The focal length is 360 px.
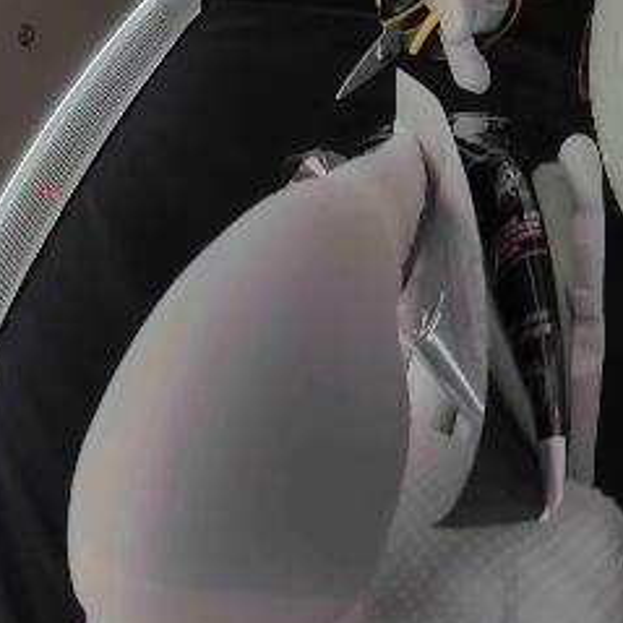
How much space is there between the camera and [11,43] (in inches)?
29.29

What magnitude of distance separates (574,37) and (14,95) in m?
1.72

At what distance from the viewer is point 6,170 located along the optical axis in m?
0.86

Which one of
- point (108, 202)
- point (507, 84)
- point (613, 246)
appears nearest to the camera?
point (613, 246)

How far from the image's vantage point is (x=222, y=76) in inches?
40.93

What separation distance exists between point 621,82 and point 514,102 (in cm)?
76.4

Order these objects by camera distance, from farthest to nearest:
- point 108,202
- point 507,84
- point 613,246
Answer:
point 108,202 > point 507,84 > point 613,246

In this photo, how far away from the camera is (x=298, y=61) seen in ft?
3.13

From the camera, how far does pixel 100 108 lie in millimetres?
1072

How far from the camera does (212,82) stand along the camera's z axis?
41.12 inches

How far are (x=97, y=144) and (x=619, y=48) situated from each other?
142.3cm

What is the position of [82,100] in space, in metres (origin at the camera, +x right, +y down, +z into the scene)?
(-0.828, -0.570, 1.006)

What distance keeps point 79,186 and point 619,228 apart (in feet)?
5.13

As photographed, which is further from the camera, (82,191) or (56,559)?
(82,191)

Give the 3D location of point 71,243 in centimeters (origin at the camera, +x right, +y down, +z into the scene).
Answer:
(-77.7, -14.9, 98.5)

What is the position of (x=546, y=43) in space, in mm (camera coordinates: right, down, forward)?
(648, -560, 714)

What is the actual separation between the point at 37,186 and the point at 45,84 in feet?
0.92

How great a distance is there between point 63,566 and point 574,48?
166.0 cm

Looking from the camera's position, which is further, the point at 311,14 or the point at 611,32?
the point at 311,14

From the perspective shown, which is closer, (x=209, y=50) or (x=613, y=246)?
(x=613, y=246)

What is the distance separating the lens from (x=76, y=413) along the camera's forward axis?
77.3 centimetres

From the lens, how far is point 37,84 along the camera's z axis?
865 mm

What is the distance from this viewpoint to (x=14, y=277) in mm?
960
